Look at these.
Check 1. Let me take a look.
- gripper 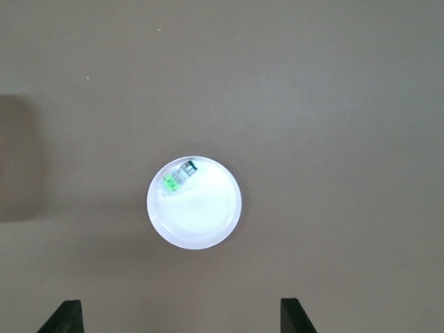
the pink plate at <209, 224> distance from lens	673 millimetres.
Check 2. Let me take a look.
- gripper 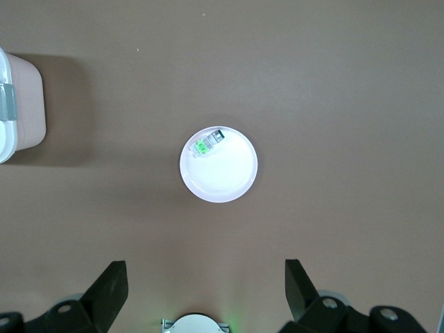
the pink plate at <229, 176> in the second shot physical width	186 millimetres.
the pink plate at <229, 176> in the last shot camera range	657 millimetres.
